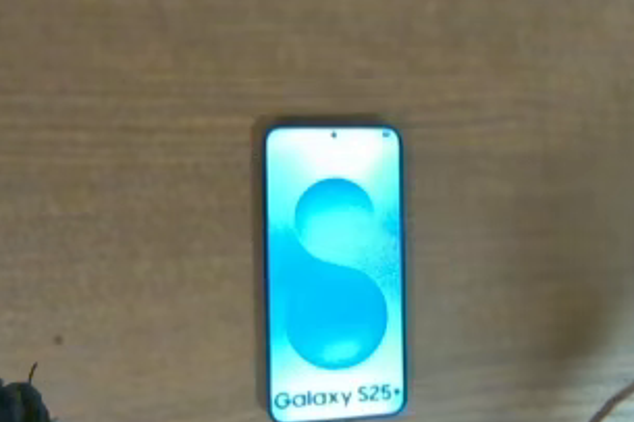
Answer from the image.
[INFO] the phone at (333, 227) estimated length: 15.6 cm.
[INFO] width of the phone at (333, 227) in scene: 7.4 cm.
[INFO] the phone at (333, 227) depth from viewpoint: 36.2 cm.
